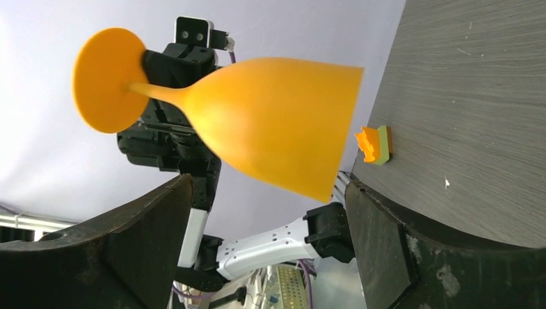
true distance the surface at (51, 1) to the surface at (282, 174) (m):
0.777
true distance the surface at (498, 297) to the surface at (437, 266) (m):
0.014
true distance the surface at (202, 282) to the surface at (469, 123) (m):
0.522
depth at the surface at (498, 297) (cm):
5.3
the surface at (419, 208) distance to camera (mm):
492
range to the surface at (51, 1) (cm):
65.3
